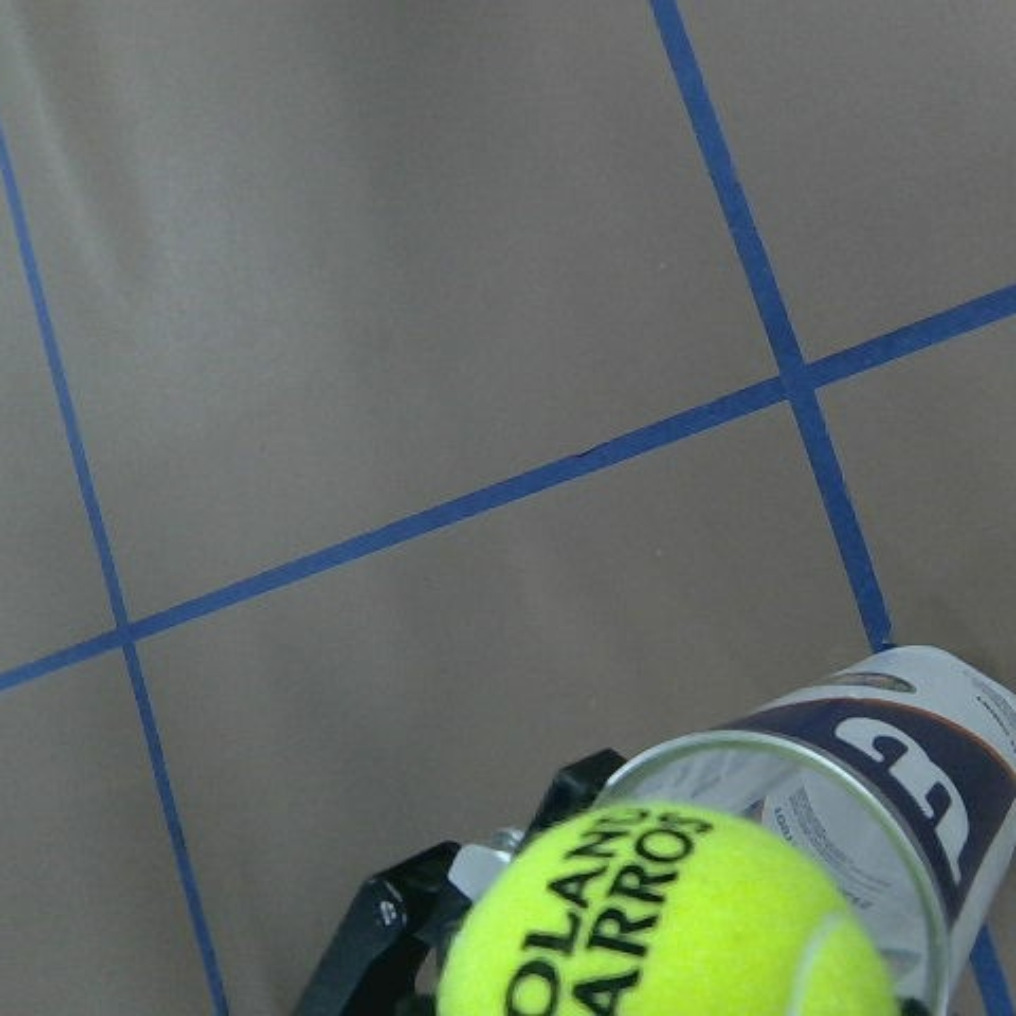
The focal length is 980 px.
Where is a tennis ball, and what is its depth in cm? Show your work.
Pixel: (640, 909)
Edges: (473, 909), (847, 909)
Span in pixels = 847 − 473 = 374 px
Physical span ≈ 5.2 cm
Distance = focal length × physical span / span in pixels = 980 × 5.2 / 374 = 13.6 cm
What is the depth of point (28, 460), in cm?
58.2
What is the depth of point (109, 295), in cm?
54.4
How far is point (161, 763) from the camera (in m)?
0.54
